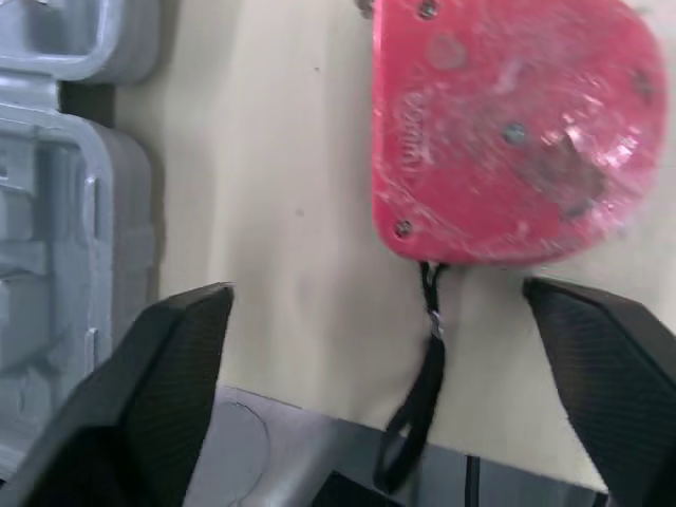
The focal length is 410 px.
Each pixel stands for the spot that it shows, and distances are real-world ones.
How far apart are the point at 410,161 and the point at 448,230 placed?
0.017 metres

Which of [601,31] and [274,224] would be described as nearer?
[601,31]

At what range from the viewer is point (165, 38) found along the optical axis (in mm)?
118

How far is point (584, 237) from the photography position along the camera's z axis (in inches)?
3.17

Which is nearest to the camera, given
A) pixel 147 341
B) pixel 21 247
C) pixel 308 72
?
pixel 147 341

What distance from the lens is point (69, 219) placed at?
0.126 metres

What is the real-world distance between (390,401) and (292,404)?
31 mm

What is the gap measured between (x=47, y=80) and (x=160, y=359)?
0.309 ft

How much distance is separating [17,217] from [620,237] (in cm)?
16.7

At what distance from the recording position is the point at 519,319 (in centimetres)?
10.3

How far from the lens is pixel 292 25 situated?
4.33 inches

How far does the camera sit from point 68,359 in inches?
5.43

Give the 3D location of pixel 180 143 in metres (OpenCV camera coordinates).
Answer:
(-0.048, -0.034, 0.124)

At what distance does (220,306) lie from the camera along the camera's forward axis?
0.093m

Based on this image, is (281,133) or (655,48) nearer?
(655,48)

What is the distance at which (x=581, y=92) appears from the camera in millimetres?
77

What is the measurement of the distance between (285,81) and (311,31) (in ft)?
0.047

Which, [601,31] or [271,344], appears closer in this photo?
[601,31]

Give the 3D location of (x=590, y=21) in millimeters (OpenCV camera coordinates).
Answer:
(46, -43, 75)

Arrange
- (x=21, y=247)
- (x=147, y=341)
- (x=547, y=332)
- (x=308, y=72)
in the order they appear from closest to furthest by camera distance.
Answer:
(x=147, y=341), (x=547, y=332), (x=308, y=72), (x=21, y=247)

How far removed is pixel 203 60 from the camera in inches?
4.64

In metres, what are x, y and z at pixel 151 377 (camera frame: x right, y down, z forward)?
(-0.028, 0.018, 0.061)

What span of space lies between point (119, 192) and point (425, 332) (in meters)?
0.089
